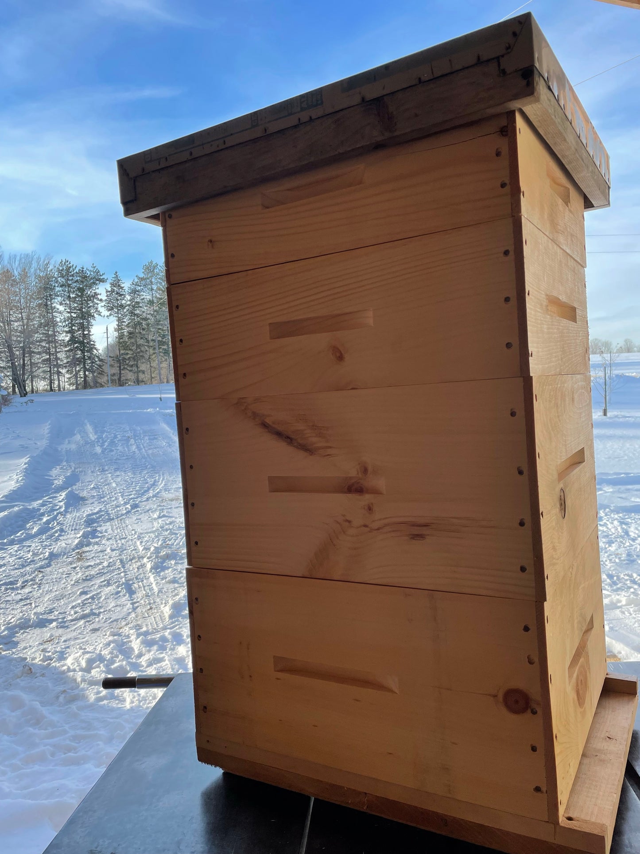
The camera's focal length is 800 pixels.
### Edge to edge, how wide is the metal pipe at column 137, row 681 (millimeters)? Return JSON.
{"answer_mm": 19}

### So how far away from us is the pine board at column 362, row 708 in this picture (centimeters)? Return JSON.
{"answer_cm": 98}

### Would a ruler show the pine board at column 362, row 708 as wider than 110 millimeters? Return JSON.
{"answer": true}

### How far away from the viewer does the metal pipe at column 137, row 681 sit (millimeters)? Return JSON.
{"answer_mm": 1354}

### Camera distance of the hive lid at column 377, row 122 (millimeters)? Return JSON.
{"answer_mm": 910}

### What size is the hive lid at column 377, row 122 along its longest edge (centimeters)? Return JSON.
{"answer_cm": 54}

